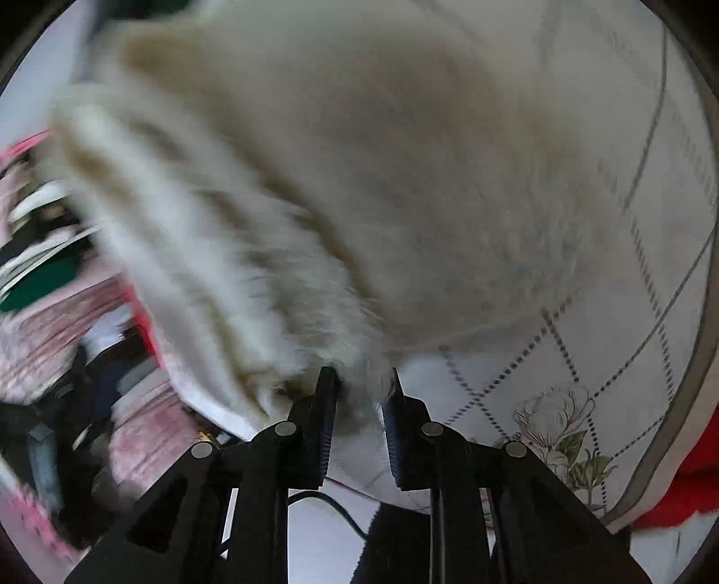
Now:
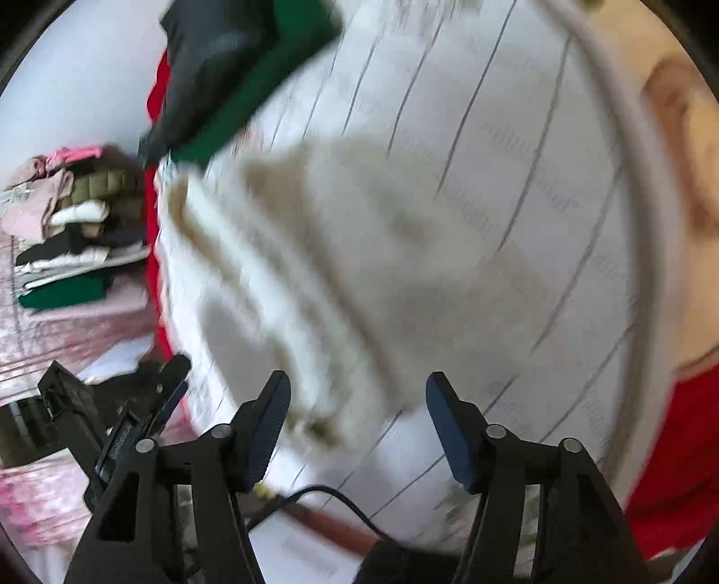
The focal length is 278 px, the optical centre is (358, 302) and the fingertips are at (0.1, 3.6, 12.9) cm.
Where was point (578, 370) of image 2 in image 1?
[648, 293]
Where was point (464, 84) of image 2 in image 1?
out of view
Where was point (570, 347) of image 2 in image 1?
[636, 262]
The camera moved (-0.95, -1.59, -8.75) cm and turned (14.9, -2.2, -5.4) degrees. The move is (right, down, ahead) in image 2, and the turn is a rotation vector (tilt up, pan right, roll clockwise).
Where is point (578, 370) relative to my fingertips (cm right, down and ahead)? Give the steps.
Same point in image 1: (648, 293)
Lens distortion: too large to triangulate
Depth ~ 16.0 cm
Right of the camera ~ 17.1 cm
Down from the camera ~ 5.3 cm
From the fingertips = (right, down, depth) - fingertips = (17.1, 5.3, 16.0) - (0.1, 3.6, 12.9) = (17.0, 1.7, 3.1) cm
Between the fingers? no
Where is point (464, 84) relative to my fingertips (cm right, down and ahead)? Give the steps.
Same point in image 1: out of view, so can't triangulate
Depth ~ 16.3 cm
Right of the camera ~ 8.8 cm
Down from the camera ~ -17.9 cm
From the fingertips = (right, down, depth) - fingertips = (8.8, -17.9, 16.3) - (0.1, 3.6, 12.9) = (8.7, -21.5, 3.4) cm
Between the fingers? no
